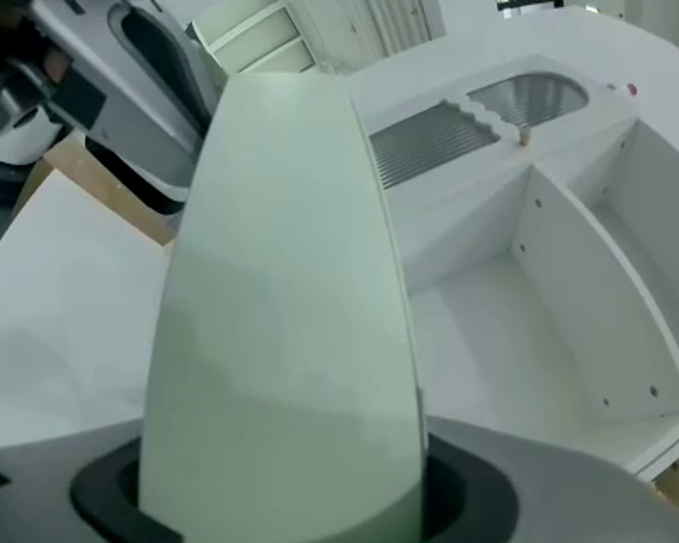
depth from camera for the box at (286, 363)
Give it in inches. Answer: 2.2 inches
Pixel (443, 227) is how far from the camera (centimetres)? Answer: 42.3 centimetres
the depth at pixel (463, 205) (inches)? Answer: 15.5 inches
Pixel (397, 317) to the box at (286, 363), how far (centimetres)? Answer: 2.9 centimetres
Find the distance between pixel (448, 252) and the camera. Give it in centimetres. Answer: 49.0 centimetres
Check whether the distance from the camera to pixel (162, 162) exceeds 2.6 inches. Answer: yes
